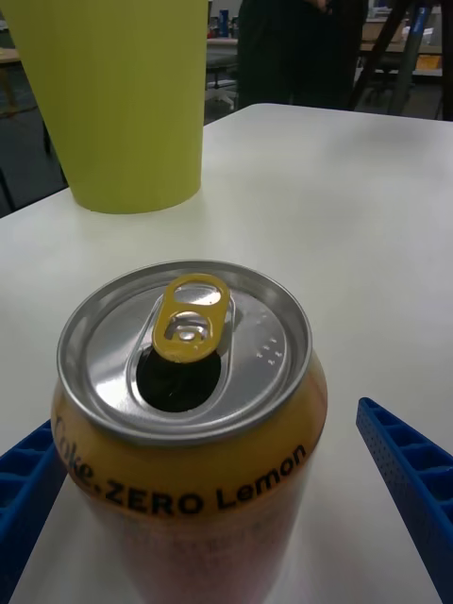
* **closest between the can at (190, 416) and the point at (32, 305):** the can at (190, 416)
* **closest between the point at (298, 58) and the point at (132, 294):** the point at (132, 294)
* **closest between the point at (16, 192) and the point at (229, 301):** the point at (229, 301)
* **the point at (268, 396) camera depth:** 7 cm
